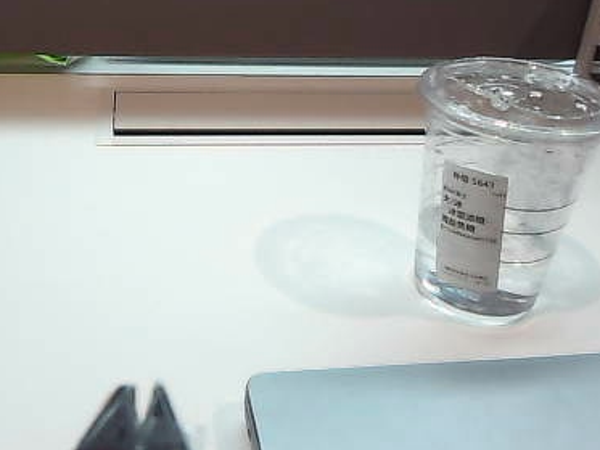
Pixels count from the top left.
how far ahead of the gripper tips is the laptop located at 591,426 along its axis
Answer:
0.138 m
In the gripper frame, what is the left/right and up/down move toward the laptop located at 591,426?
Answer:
right by 0.162 m, then down by 0.174 m
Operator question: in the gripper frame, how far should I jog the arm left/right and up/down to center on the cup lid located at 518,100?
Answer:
right by 0.154 m, then down by 0.082 m
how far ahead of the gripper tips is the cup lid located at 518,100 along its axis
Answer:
0.250 m
